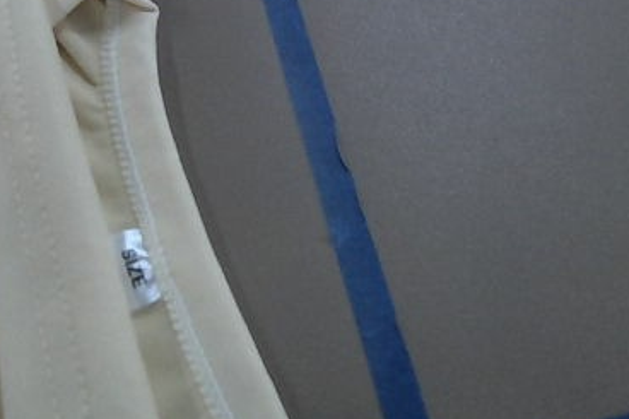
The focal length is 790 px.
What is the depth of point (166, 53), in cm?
22.8
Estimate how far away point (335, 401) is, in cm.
18.3
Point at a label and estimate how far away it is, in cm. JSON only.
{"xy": [142, 291], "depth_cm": 19.5}
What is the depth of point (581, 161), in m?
0.206
